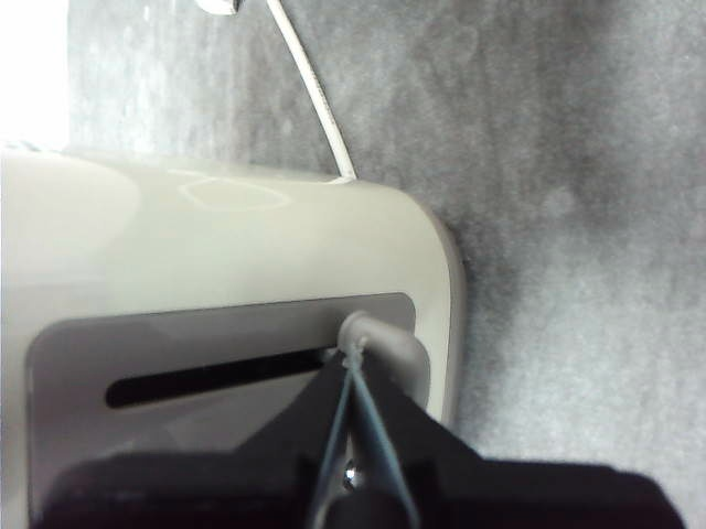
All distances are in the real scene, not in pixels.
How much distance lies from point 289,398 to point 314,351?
0.016m

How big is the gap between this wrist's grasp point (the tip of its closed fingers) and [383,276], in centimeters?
3.7

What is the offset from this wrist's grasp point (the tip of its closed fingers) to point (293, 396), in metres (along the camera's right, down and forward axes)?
(-0.019, 0.012, 0.008)

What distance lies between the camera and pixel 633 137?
0.524ft

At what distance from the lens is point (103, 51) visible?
2.069ft

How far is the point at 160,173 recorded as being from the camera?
13.9 centimetres

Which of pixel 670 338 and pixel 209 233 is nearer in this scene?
pixel 209 233

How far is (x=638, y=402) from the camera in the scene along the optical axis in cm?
16.1

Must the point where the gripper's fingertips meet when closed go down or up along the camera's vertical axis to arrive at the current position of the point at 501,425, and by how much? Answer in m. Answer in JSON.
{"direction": "down", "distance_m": 0.040}

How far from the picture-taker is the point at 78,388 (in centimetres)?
10.6

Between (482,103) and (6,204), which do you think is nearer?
(6,204)

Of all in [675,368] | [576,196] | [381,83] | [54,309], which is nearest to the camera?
[54,309]

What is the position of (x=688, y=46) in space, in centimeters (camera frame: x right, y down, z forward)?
(9.7, -6.4, 14.7)

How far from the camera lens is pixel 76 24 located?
74.0 centimetres

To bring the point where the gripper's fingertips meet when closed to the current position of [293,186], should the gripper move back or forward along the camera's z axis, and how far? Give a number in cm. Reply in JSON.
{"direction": "forward", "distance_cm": 3.1}

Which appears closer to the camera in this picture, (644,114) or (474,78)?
(644,114)

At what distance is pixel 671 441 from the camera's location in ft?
0.505

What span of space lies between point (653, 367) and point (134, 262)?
154 millimetres

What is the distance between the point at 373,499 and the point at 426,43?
0.201 metres

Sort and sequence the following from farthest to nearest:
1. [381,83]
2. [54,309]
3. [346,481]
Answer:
[381,83] > [346,481] > [54,309]

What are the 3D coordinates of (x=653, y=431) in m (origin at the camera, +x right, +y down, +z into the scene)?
(0.092, 0.053, 0.158)

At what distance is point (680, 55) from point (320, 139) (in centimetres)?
18.3

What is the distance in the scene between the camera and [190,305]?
0.120 metres

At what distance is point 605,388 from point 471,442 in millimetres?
65

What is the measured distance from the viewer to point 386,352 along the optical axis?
13.7 centimetres

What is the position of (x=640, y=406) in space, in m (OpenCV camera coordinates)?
(0.090, 0.046, 0.161)
